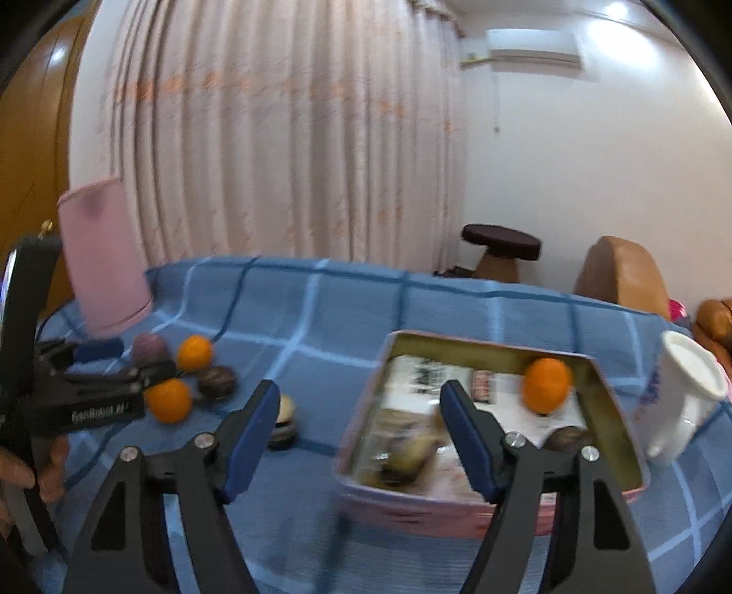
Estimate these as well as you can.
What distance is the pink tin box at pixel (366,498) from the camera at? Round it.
~11 centimetres
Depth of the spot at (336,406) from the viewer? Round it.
~22 centimetres
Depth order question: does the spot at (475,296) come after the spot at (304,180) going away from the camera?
No
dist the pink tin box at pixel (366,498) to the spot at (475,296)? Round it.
~24 centimetres
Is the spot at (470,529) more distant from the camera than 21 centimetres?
No
